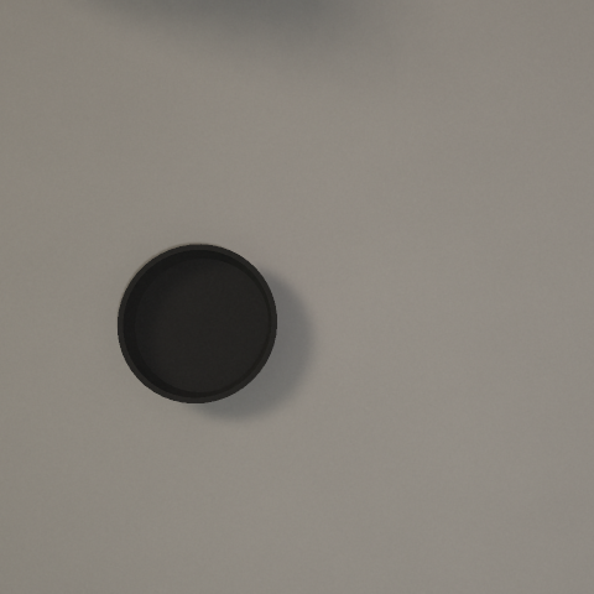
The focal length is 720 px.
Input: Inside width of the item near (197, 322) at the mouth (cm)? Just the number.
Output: 5.2
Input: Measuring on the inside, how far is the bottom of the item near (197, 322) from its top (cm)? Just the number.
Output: 0.8
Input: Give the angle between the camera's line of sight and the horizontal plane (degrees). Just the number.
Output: 82
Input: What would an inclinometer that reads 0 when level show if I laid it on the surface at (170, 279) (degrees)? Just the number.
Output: 0
